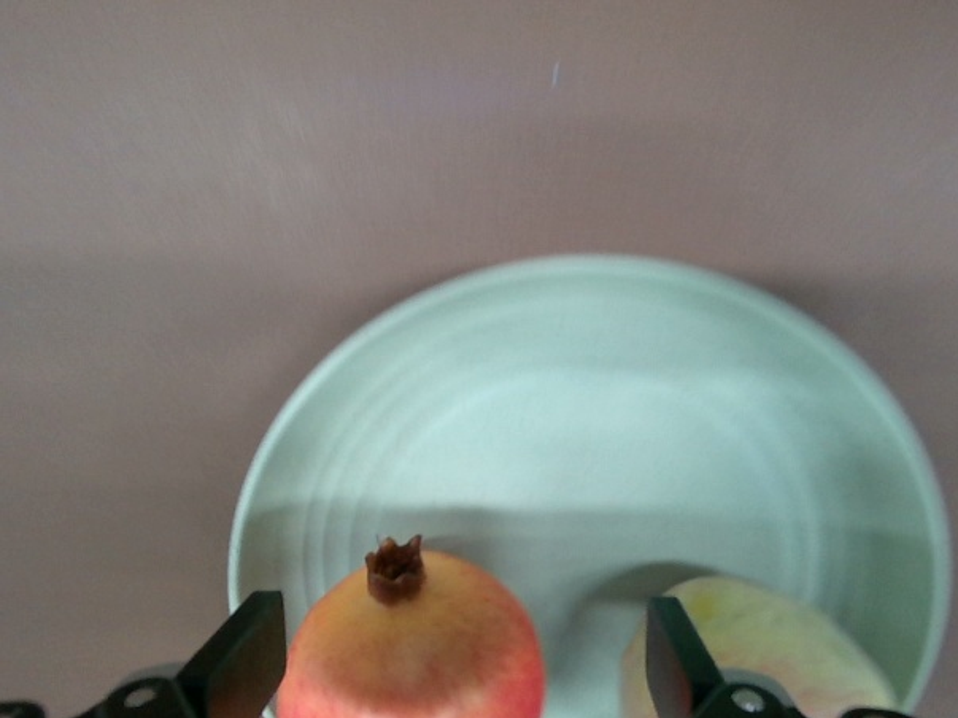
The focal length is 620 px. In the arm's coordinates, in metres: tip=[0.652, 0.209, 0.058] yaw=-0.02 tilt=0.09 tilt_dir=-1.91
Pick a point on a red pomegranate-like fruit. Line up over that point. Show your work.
Red pomegranate-like fruit: pixel (415, 663)
Where the gripper would land: (474, 588)
Gap right in the image: about -0.014 m
Gap up in the image: about -0.009 m
Image right, in the arm's axes = (cos(yaw), sin(yaw)) = (cos(-0.02), sin(-0.02)) = (1.000, -0.020)
Image up, in the arm's axes = (-sin(yaw), cos(yaw)) = (0.020, 1.000)
Move = gap right * image right + gap up * image up = -0.014 * (1.000, -0.020) + (-0.009) * (0.020, 1.000) = (-0.014, -0.009) m
Target = tip + move = (0.652, 0.209) + (-0.014, -0.009) = (0.638, 0.200) m
Distance to move = sqrt((-0.014)^2 + (-0.009)^2) = 0.017 m
Already lined up (within 0.02 m)? 0.017 < 0.02, so yes
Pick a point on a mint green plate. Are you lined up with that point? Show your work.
Mint green plate: pixel (601, 428)
Where the gripper would land: (474, 588)
Gap right in the image: about 0.040 m
Gap up in the image: about 0.034 m
Image right, in the arm's axes = (cos(yaw), sin(yaw)) = (cos(-0.02), sin(-0.02)) = (1.000, -0.020)
Image up, in the arm's axes = (-sin(yaw), cos(yaw)) = (0.020, 1.000)
Move = gap right * image right + gap up * image up = 0.040 * (1.000, -0.020) + 0.034 * (0.020, 1.000) = (0.041, 0.033) m
Target = tip + move = (0.652, 0.209) + (0.041, 0.033) = (0.693, 0.242) m
Distance to move = sqrt(0.041^2 + 0.033^2) = 0.053 m
Lined up (within 0.02 m)? 0.053 >= 0.02, so no
